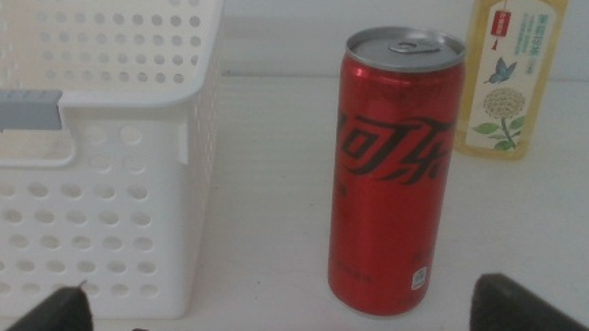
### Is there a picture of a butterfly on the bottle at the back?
Yes, there is a blue butterfly on the bottle.

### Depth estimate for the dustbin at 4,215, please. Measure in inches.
~10.9 inches

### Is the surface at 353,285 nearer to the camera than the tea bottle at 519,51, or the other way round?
the surface at 353,285

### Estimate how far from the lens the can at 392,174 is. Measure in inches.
~11.4 inches

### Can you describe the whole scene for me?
A red drink can with black lettering stands upright on a pale surface, with a white plastic basket full of round holes to its left. Behind the can on the right is a bottle of yellowish liquid with a butterfly and a flower on it. Dark, blurry gripper tips show at the bottom corners.

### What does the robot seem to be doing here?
Reaching toward the items, perhaps to pick one up

